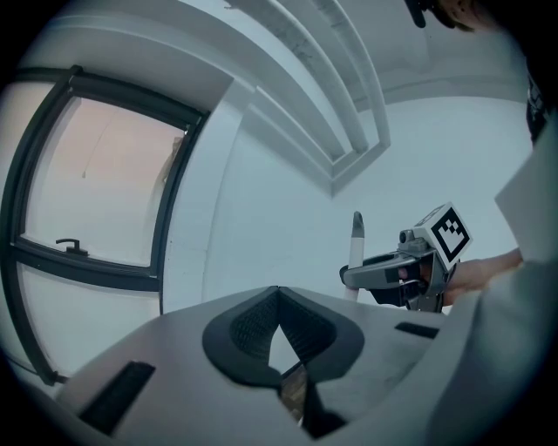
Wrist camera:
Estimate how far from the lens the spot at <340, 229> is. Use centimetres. I'd say 100.2 cm.
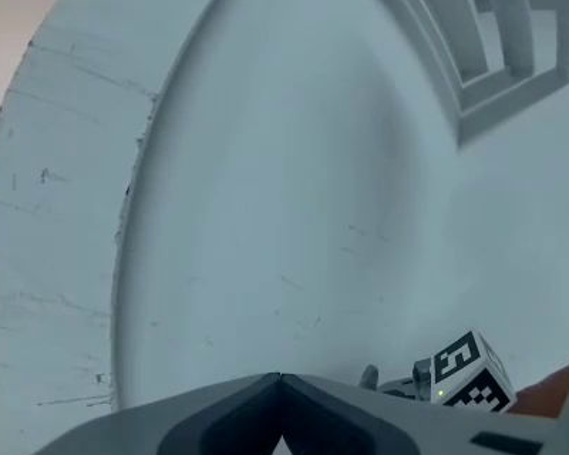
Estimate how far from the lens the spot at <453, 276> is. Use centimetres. I'd say 66.8 cm.
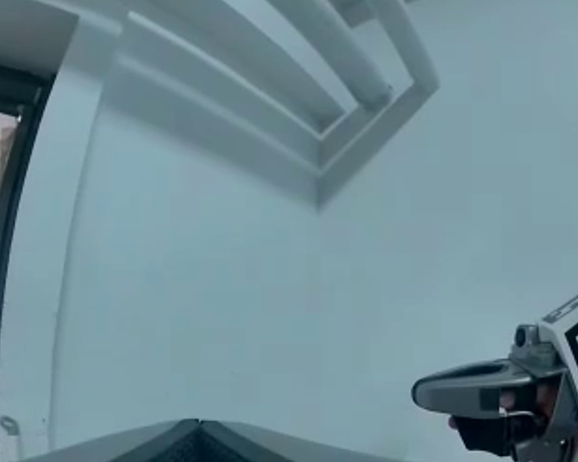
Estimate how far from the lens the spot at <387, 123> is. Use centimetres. I'd say 117.6 cm.
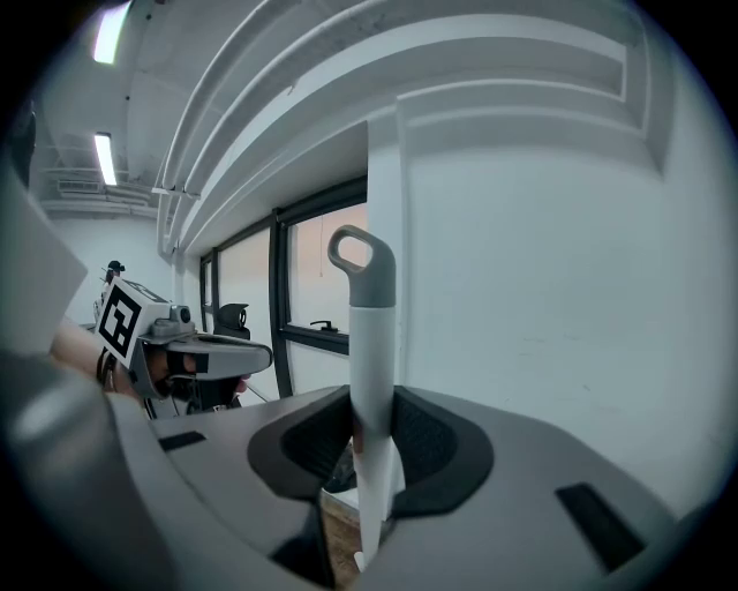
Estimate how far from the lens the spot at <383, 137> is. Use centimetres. I'd say 43.5 cm.
